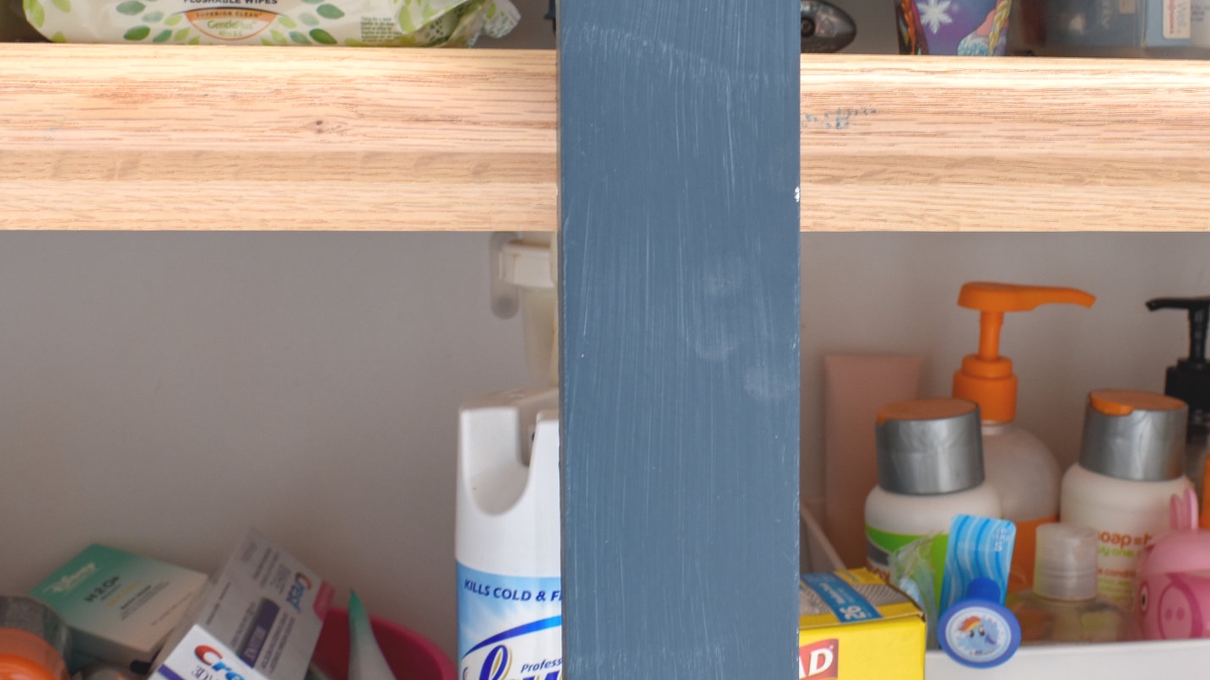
Quick one: depth of the soap dispenser with orange pump @ 996,410? No need to be exact. Tell me briefly.
About 38 inches.
